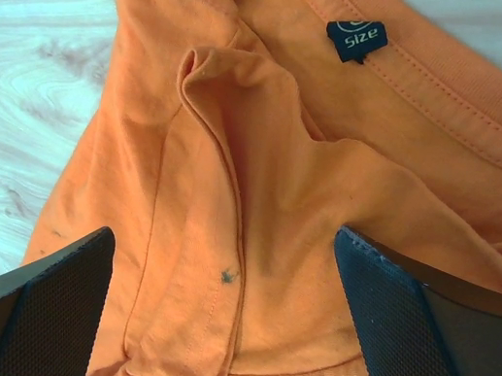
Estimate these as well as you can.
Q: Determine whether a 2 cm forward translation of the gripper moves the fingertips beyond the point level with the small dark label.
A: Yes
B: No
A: B
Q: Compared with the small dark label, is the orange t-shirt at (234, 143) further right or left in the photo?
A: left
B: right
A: A
